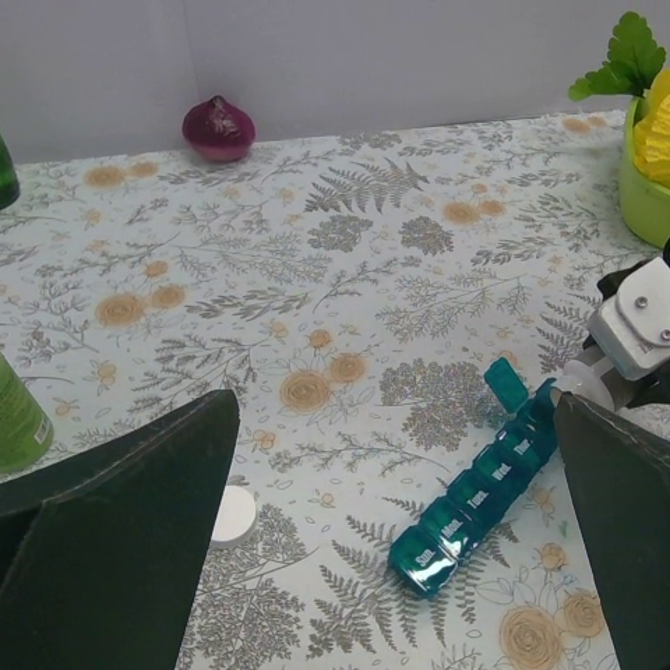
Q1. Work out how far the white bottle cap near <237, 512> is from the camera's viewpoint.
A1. Close to 0.361 m.

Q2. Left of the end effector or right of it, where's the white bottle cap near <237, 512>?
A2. Left for the white bottle cap near <237, 512>.

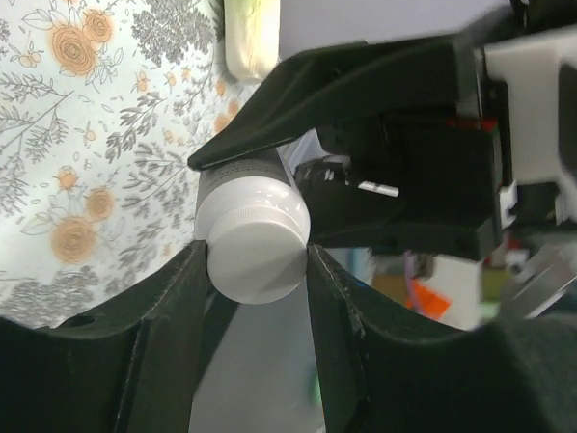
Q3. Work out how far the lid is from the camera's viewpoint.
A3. Close to 0.139 m.

